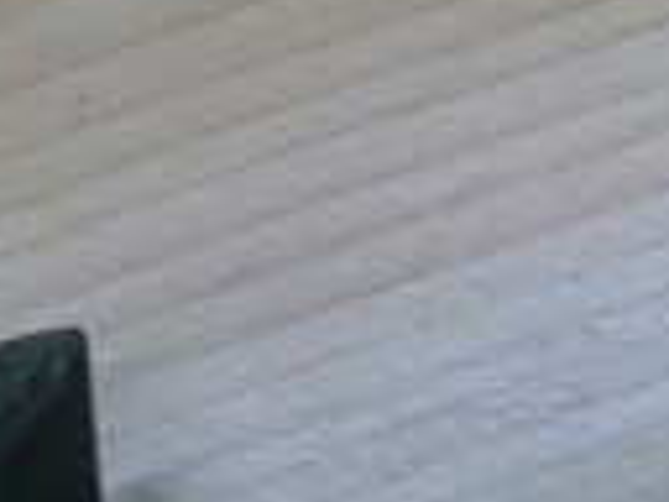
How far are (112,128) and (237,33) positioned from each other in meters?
0.020

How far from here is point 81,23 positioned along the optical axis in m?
0.140

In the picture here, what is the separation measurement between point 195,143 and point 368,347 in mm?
33

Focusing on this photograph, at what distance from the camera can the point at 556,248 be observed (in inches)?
4.71

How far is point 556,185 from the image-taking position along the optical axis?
12.4 centimetres

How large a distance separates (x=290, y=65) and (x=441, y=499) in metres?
0.056

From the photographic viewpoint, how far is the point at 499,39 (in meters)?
0.136

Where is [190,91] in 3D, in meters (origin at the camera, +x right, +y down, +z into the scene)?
(-0.016, -0.018, 0.133)

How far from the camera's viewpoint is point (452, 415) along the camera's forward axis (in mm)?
109

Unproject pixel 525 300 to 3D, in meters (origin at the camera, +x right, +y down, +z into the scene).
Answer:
(0.020, 0.005, 0.116)

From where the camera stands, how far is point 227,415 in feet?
0.363

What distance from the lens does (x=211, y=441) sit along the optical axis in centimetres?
10.9

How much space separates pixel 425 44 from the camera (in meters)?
0.136

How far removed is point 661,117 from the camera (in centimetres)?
12.9

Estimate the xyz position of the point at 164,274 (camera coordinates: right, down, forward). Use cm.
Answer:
(-1.8, 0.3, 12.0)

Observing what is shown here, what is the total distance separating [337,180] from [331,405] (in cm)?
2.7
